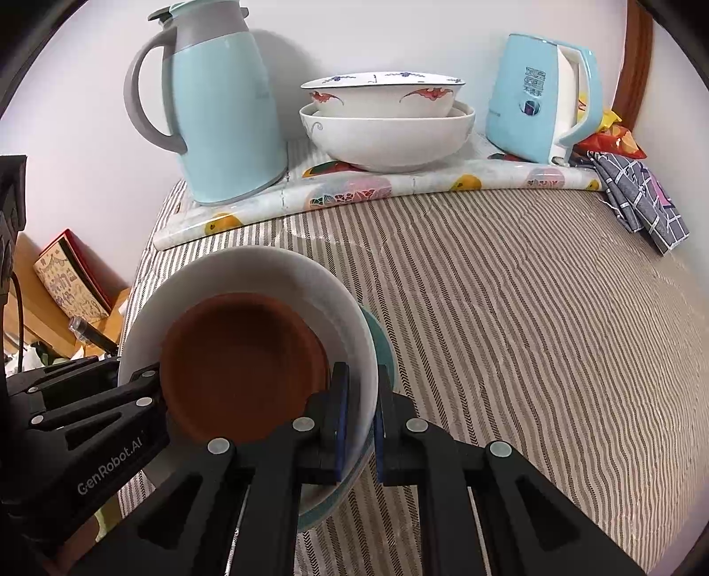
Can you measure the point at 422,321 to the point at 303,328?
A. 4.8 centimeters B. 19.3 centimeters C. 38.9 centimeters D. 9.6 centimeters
D. 9.6 centimeters
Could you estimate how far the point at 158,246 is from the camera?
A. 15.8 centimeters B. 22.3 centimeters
B. 22.3 centimeters
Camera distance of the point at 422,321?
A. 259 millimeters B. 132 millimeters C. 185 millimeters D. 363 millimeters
C. 185 millimeters
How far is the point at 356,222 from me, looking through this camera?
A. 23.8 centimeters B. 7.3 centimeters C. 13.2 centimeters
A. 23.8 centimeters
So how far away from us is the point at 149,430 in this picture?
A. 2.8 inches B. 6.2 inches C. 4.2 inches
A. 2.8 inches
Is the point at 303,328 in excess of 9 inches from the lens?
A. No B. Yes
A. No
